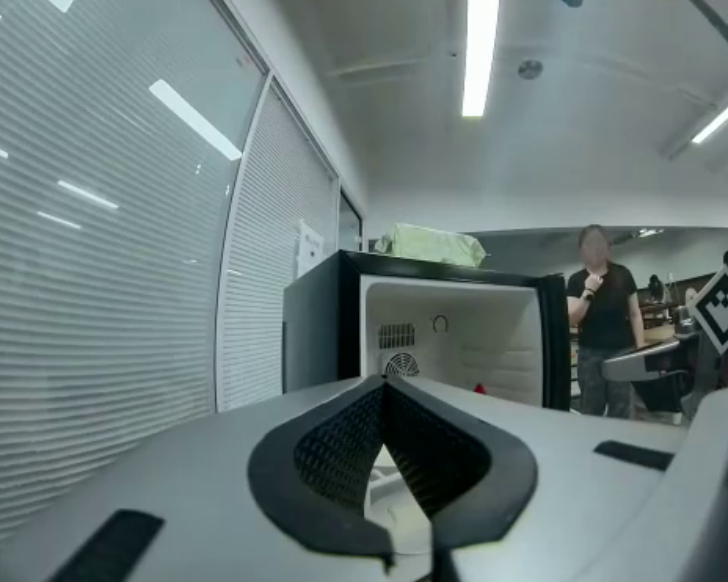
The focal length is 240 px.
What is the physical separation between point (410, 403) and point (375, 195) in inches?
124.81

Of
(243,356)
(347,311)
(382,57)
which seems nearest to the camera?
(347,311)

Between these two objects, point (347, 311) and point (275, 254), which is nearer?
point (347, 311)

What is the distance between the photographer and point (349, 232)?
2.53 metres

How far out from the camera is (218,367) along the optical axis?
76.9 cm

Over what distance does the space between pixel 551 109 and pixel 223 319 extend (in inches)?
148.21

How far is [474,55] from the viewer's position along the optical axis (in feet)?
3.58

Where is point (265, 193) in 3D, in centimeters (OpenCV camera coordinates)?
(-48.3, -46.3, 105.7)

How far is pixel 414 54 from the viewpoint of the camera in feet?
5.35

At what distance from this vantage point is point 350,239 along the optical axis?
2.60 metres

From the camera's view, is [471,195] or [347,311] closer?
[347,311]

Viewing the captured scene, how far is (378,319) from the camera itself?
47.3cm

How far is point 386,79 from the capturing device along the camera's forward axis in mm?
1894

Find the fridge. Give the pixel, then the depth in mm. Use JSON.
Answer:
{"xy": [451, 336], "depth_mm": 555}

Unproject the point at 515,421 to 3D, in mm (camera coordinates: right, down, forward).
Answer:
(49, 45, 66)

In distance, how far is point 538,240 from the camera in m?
2.88

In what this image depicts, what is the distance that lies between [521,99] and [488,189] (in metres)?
1.18

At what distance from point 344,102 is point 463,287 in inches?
108.35
